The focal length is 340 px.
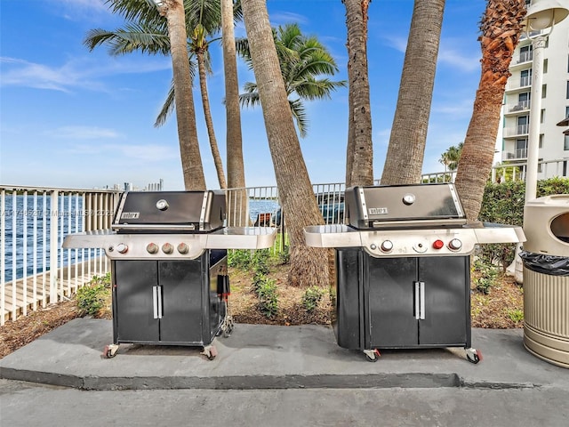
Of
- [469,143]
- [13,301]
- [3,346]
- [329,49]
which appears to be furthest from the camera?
[329,49]

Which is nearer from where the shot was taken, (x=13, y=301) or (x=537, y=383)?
(x=537, y=383)

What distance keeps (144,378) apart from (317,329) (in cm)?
160

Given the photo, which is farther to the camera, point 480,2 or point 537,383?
point 480,2

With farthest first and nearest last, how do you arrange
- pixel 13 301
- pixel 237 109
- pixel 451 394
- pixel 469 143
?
pixel 237 109 → pixel 469 143 → pixel 13 301 → pixel 451 394

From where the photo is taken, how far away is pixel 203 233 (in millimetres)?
2549

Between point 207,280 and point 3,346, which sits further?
point 3,346

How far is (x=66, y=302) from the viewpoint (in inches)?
173

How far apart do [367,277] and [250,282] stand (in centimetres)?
262

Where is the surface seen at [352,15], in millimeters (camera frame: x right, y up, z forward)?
(990, 2879, 4914)

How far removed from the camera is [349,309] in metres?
2.60

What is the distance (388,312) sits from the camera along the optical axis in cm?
257

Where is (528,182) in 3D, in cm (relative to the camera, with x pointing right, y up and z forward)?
(298, 38, 413)

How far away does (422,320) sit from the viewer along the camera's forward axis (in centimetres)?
257

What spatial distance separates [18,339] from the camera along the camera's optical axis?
3.33 meters

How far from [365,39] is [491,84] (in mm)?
1851

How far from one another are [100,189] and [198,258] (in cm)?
351

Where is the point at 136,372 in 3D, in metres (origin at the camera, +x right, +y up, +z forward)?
(-1.09, -1.17, 2.48)

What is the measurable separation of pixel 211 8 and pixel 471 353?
14967 millimetres

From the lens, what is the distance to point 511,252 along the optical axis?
500 centimetres

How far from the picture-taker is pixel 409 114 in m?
4.29

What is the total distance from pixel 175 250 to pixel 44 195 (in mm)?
2802

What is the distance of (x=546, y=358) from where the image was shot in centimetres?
260
